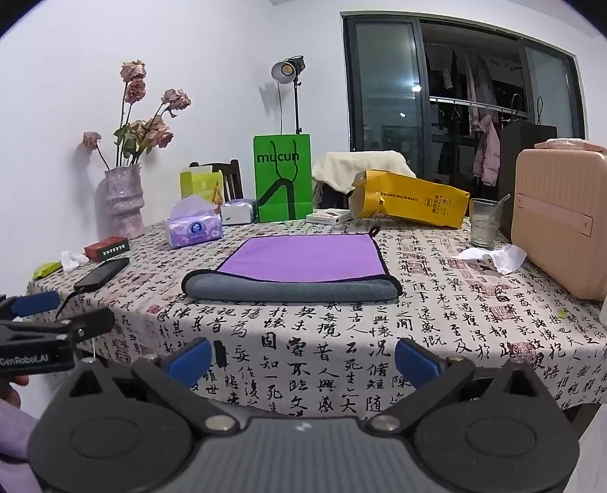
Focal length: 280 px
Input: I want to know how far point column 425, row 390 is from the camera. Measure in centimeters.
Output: 6.7 centimeters
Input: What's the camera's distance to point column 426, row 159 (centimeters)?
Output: 206.2 centimeters
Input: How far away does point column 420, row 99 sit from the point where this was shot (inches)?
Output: 73.6 inches
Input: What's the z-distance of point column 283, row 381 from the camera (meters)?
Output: 0.316 meters
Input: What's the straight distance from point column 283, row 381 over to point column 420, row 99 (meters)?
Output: 2.419 meters
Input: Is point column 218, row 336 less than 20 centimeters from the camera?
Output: no
